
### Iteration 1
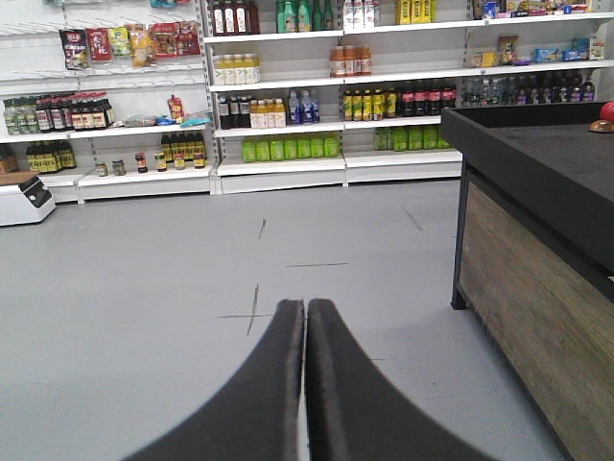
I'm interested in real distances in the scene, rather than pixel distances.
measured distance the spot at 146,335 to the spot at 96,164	2.18 m
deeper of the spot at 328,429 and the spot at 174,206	The spot at 174,206
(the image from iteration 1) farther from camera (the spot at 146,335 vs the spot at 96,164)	The spot at 96,164
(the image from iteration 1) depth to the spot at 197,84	3.38 m

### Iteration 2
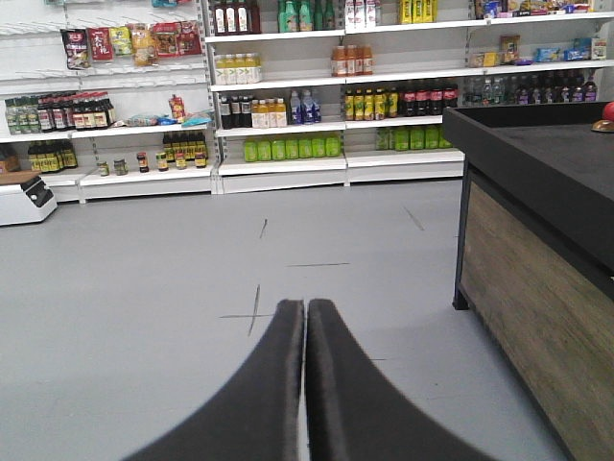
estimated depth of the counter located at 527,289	1.20 m
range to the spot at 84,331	1.79 m
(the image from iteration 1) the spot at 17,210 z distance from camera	2.87 m

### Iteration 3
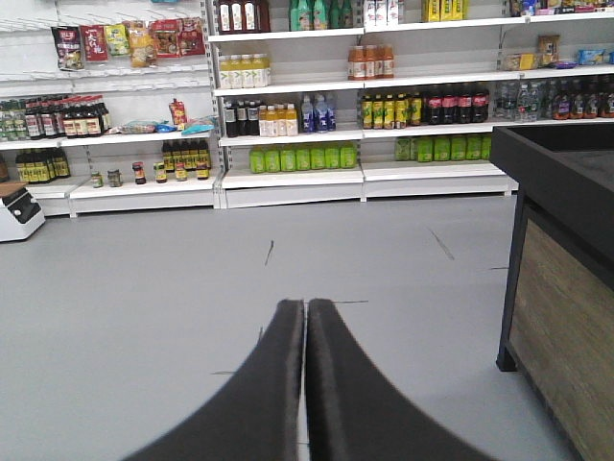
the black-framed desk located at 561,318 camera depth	1.09 m
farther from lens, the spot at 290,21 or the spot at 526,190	The spot at 290,21

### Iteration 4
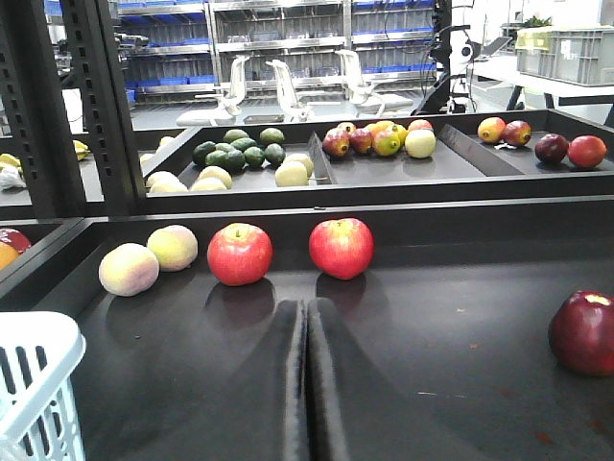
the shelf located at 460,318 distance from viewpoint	0.61 m
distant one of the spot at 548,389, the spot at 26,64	The spot at 26,64
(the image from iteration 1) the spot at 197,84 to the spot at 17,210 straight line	1.41 m
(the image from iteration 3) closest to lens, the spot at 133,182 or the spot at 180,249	The spot at 180,249
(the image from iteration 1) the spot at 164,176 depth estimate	3.22 m
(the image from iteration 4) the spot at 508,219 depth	0.80 m
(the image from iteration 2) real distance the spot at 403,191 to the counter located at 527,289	1.92 m
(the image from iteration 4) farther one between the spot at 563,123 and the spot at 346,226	The spot at 563,123
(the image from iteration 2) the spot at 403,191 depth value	3.09 m
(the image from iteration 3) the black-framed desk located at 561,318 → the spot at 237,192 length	2.12 m
